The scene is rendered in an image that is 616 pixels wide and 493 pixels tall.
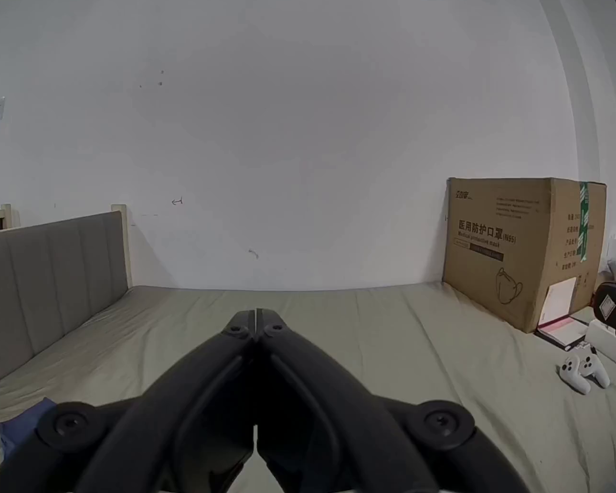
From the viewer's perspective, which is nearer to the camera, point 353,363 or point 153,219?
point 353,363

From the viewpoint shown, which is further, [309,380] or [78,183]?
[78,183]

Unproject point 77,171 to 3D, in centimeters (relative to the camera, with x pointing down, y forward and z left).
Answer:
(-32.5, 94.0, 110.0)

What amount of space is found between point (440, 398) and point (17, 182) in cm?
204.8

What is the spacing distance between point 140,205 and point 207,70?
67.6 centimetres

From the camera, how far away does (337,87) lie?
3.399ft

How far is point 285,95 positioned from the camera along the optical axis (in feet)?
3.326

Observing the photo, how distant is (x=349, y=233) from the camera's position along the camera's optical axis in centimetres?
118.6

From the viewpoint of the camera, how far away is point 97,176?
0.966 metres

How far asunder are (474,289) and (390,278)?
1.304 feet

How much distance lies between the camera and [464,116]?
1145 millimetres

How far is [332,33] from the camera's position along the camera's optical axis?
3.189ft

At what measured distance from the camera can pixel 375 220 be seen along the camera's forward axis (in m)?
1.190

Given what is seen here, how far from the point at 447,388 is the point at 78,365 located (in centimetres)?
89.7

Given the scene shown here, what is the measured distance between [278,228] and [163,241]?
1.690 ft

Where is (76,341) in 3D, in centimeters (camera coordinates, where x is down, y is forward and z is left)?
(32.2, 57.6, 65.4)

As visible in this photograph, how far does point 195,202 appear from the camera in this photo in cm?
106.3

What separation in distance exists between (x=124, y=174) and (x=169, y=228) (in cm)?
33.3

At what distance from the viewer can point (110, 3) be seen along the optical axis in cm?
73.6

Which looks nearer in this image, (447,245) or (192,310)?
(192,310)

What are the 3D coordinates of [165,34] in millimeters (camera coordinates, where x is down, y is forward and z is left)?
(-970, 855, 622)
